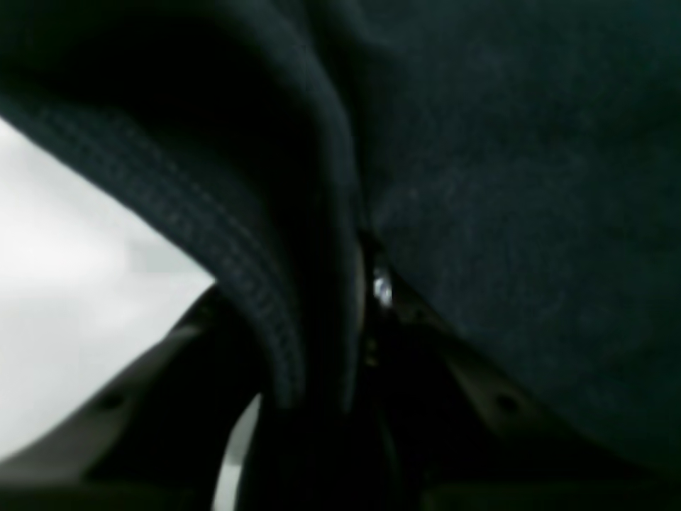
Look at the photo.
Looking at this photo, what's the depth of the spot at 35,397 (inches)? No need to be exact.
The camera is 5 inches from the spot at 35,397.
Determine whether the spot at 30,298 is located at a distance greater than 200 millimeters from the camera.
no
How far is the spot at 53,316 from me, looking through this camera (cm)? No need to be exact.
Approximately 11 centimeters.
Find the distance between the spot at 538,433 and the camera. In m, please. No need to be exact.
Roughly 0.05 meters from the viewpoint.
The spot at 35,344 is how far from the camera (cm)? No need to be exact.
Roughly 11 centimeters from the viewpoint.
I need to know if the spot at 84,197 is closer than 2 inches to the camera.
no
